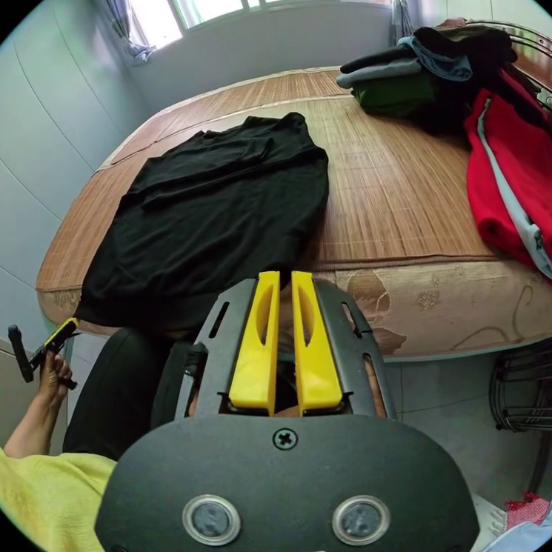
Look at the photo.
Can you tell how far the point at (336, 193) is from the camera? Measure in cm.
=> 40.6
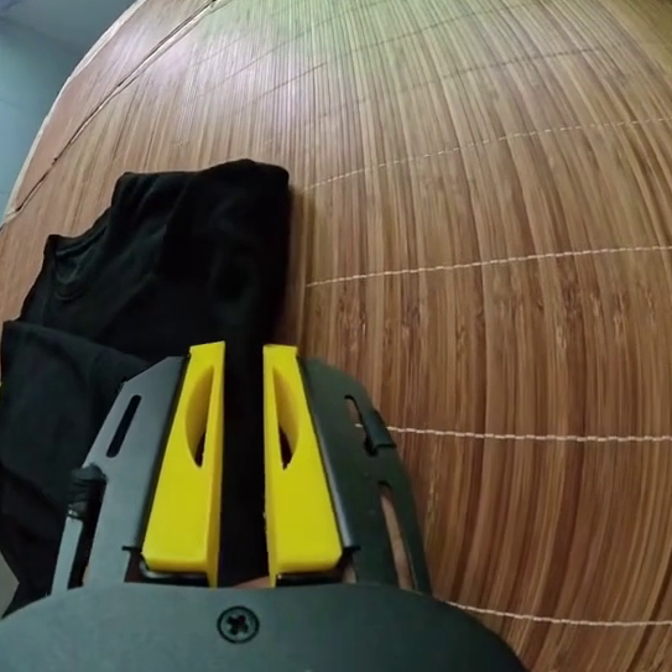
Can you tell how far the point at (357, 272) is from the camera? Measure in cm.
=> 17.9
